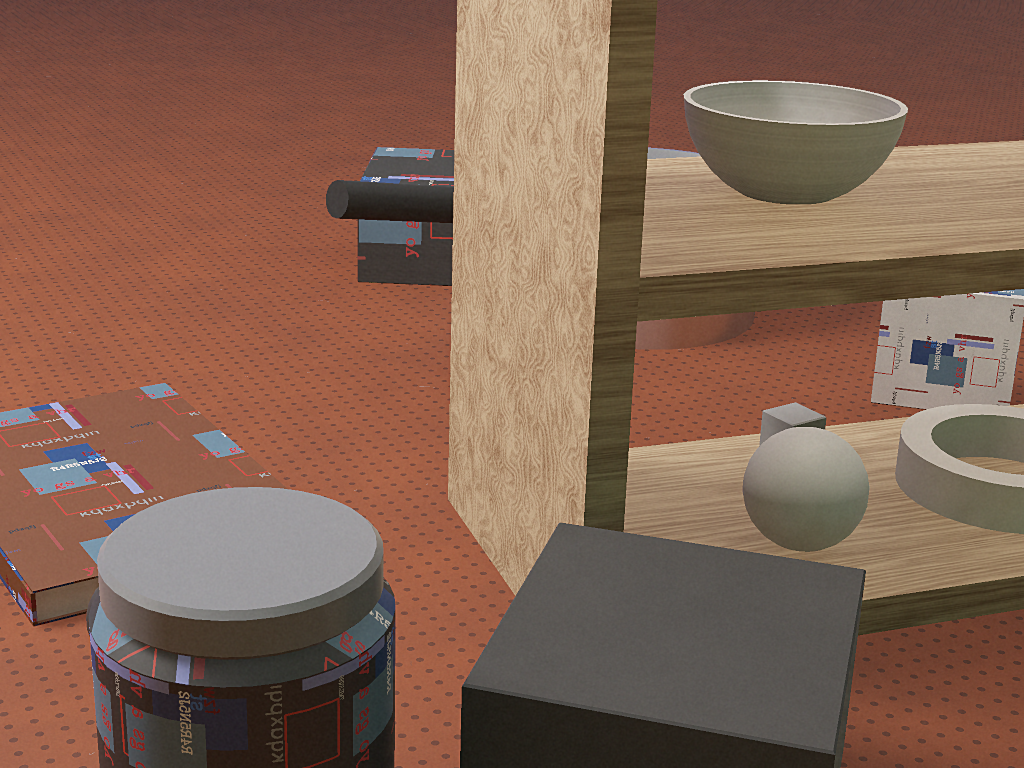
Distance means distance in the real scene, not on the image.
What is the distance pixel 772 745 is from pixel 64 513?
0.393 meters

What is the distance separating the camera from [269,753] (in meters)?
0.429

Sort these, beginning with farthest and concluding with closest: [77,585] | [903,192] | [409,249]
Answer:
1. [409,249]
2. [903,192]
3. [77,585]

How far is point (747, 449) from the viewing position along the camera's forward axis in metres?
0.834

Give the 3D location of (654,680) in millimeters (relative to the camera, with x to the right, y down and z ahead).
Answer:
(45, 94, 504)

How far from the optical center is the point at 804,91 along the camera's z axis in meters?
0.749

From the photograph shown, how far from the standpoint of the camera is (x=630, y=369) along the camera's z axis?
0.605 meters

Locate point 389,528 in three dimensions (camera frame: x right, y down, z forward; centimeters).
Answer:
(-6.0, 7.0, 77.3)

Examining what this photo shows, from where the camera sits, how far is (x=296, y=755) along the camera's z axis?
43.2cm

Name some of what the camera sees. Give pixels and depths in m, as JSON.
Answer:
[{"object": "ball", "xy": [805, 489], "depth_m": 0.694}]

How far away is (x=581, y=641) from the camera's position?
52.5 centimetres

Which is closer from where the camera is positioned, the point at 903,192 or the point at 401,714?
the point at 401,714

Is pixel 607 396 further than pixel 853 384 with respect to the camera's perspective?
No

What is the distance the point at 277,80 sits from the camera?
6.050 feet

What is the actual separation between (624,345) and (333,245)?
2.146ft

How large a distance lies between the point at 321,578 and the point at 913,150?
0.489m

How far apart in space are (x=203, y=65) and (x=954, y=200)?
4.479 ft

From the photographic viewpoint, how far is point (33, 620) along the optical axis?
67.5 centimetres
